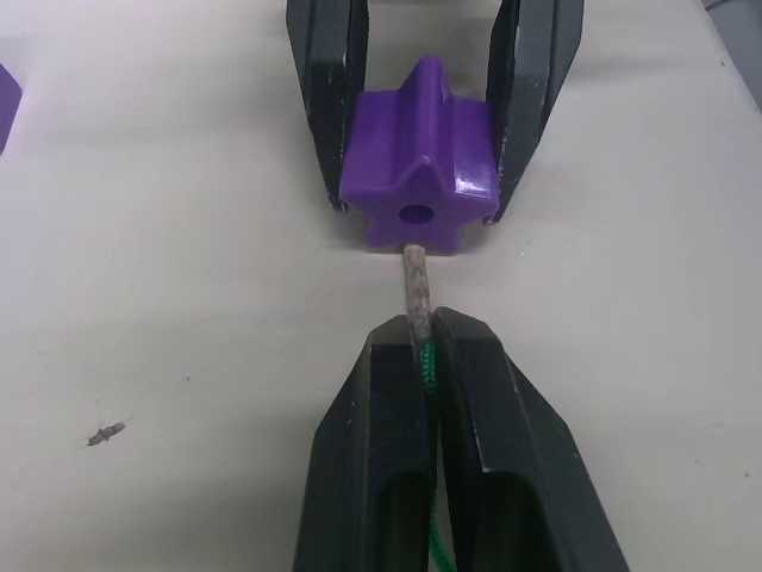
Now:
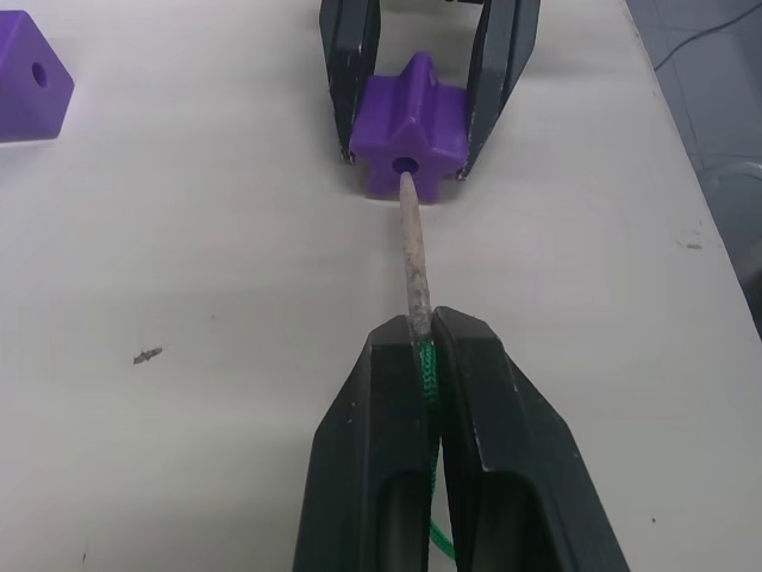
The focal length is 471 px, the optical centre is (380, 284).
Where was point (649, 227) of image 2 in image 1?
[730, 265]
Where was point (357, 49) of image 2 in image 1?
[341, 61]
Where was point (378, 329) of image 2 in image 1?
on the gripper
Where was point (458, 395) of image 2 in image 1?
on the gripper
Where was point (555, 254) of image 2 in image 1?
[612, 309]
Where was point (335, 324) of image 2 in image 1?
hidden
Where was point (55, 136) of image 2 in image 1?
out of view
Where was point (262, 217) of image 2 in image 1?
[237, 274]
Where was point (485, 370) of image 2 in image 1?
on the gripper
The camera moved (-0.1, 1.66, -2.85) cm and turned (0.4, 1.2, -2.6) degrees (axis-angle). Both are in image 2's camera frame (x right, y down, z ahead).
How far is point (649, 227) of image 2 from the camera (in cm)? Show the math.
In image 1: (730, 265)
Lens distortion: small
Corrected for the turn = (730, 265) rotated by (-0.4, -1.2, 2.6) degrees = (715, 284)
Parallax in x = 715 - 649 = 66 px
Pixels from centre = 715 - 380 = 335 px
Depth = (focal length × move right - pixels from centre × move ahead) / parallax = (471 × (-0.1) - 335 × (-2.85)) / 66 = (-47.1 - (-954.75)) / 66 = 907.65 / 66 = 13.8 cm
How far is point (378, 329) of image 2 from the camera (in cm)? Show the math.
In image 1: it moves with the camera, so can't triangulate
Estimated depth ≈ 9.0 cm
